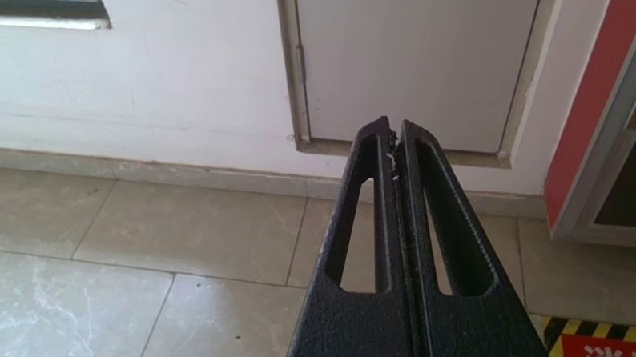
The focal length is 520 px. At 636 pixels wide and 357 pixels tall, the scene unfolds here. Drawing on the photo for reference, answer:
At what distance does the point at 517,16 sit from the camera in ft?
3.44

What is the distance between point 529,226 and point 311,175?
0.62 metres

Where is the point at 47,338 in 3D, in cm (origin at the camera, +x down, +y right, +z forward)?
(38.7, -65.4, 131.7)

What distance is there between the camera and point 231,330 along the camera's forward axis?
129.0cm

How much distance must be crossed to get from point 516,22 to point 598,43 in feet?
0.55

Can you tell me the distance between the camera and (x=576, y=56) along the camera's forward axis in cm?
104.6

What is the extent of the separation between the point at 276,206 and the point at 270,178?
3.20 inches

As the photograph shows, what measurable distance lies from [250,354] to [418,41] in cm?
81.8

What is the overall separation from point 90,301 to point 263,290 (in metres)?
0.44

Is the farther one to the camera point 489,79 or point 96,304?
point 96,304

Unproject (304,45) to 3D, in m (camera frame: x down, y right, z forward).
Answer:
(-0.309, -0.028, 1.195)

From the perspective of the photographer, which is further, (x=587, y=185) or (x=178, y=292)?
(x=178, y=292)

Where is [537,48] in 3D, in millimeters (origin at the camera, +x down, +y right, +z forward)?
(-282, 475, 1088)

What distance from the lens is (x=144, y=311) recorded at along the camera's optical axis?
1343 mm

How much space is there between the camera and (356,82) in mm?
1248

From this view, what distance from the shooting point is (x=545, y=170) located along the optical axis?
51.32 inches

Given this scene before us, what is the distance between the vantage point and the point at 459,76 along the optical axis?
3.881 feet

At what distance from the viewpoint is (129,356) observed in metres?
1.27

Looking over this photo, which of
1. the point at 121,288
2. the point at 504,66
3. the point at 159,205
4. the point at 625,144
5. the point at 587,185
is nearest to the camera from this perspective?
the point at 625,144

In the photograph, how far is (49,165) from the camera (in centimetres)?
164.7

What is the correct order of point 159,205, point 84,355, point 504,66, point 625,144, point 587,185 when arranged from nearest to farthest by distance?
point 625,144 < point 587,185 < point 504,66 < point 84,355 < point 159,205

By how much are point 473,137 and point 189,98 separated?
73.1cm

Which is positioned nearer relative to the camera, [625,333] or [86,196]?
[625,333]
